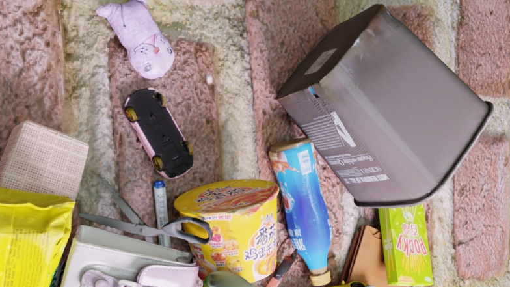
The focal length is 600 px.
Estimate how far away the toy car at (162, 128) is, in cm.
77.6
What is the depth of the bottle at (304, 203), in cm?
87.7
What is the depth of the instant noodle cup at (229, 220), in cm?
79.0
